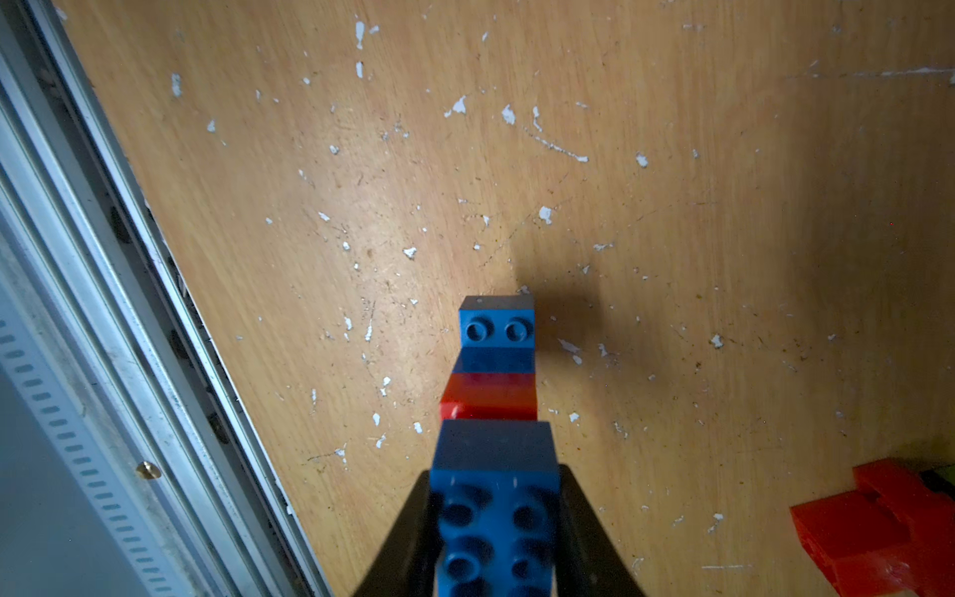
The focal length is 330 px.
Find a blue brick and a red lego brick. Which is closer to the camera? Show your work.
Blue brick: at (495, 475), depth ≈ 7.7 cm
Red lego brick: at (479, 394), depth ≈ 11.0 cm
Comparison: 7.7 < 11.0
Answer: blue brick
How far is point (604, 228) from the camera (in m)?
0.177
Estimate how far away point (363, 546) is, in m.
0.269
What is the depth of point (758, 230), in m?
0.169
